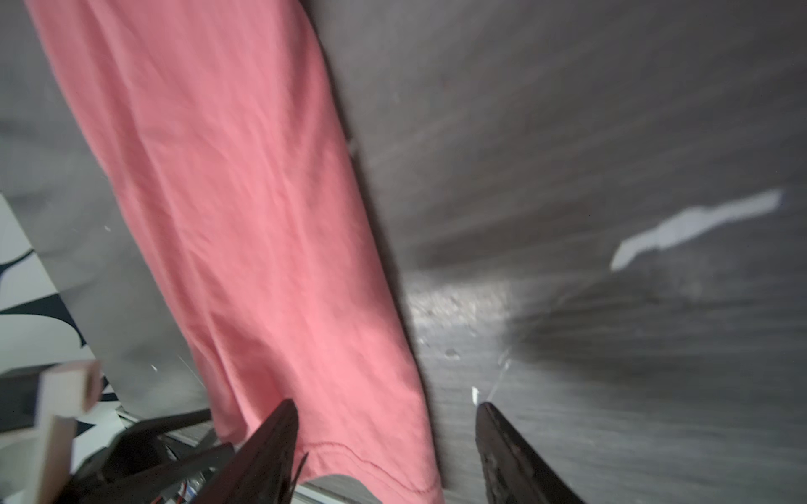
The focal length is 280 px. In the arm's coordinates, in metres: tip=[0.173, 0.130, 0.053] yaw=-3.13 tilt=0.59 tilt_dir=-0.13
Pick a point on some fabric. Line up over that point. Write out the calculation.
Fabric: at (194, 85)
Spot straight below the gripper: (435, 343)
Gap right in the picture ≈ -0.123 m
Gap up in the picture ≈ 0.101 m
Picture right, in the arm's axes = (cos(yaw), sin(yaw)) = (cos(-3.13), sin(-3.13)) = (-1.000, -0.012)
Picture up, in the arm's axes = (-sin(yaw), cos(yaw)) = (0.012, -1.000)
Move = gap right × picture right + gap up × picture up = -0.123 × (-1.000, -0.012) + 0.101 × (0.012, -1.000) = (0.124, -0.100) m
New position = tip + move = (0.173, 0.130) + (0.124, -0.100) = (0.297, 0.030) m
Length of the move = √(0.124² + (-0.100)²) = 0.159 m
Already lined up (within 0.02 m)? 0.159 ≥ 0.02, so no
